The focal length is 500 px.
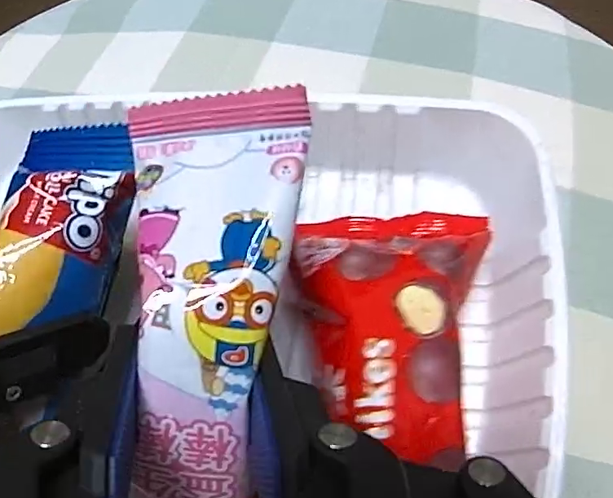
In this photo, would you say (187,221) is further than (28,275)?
No

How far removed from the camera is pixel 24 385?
0.112 metres

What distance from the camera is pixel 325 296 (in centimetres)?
13.7

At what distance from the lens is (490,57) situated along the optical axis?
225 mm

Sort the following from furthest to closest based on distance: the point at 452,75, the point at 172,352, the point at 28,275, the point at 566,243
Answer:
the point at 452,75
the point at 566,243
the point at 28,275
the point at 172,352

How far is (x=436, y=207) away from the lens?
193mm

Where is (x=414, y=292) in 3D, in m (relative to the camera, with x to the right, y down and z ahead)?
(0.029, 0.011, 0.129)

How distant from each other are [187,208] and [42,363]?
2.47 inches

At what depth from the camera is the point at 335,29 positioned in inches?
9.65

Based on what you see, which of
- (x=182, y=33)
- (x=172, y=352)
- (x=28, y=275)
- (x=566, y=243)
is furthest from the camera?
(x=182, y=33)

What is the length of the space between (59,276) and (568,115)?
221 millimetres

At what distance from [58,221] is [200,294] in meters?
0.078

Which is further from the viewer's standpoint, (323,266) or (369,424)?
(323,266)

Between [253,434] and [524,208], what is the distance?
0.402 feet

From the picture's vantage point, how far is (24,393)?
0.113 meters

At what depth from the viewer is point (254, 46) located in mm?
247

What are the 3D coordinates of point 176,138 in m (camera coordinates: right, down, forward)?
(-0.027, -0.023, 0.099)

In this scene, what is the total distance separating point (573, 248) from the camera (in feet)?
0.576

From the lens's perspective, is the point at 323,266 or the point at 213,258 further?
the point at 323,266

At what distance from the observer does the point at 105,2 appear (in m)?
0.300

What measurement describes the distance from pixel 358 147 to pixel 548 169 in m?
0.075

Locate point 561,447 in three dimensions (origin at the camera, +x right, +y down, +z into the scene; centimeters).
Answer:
(7.5, 5.6, 12.0)

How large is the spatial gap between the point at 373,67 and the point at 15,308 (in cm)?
18.7
